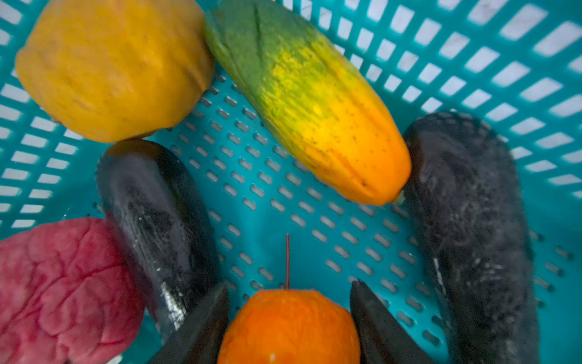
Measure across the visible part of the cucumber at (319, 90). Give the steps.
True span ≈ 4.2 cm
Edge pixels: (270, 131), (351, 64)
Span in pixels = √((351 − 270)² + (131 − 64)²) = 105 px
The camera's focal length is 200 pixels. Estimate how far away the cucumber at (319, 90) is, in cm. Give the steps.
Distance from the camera = focal length × true span / span in pixels = 200 × 4.2 / 105 = 8.0 cm
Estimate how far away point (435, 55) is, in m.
0.081
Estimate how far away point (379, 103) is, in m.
0.079
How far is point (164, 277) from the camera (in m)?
0.092
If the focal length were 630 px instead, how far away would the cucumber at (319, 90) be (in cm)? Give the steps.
Distance from the camera = focal length × true span / span in pixels = 630 × 4.2 / 105 = 25.2 cm
